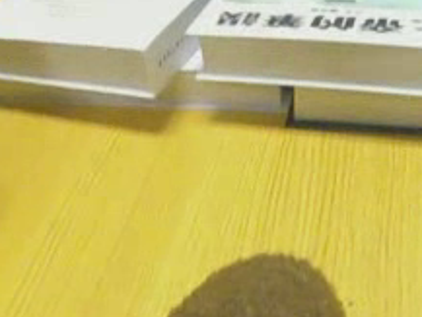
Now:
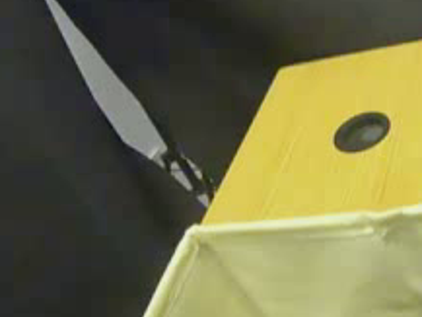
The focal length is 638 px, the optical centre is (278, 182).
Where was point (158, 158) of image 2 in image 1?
out of view
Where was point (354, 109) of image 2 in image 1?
out of view
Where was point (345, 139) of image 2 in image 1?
out of view
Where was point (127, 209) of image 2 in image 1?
out of view
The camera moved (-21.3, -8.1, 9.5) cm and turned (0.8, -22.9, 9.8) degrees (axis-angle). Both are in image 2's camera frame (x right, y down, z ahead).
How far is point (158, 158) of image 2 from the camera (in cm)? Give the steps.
Same point in image 1: out of view, so can't triangulate
Estimated depth: about 106.3 cm
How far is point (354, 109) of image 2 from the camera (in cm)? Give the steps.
Same point in image 1: out of view, so can't triangulate
Estimated depth: about 62.0 cm
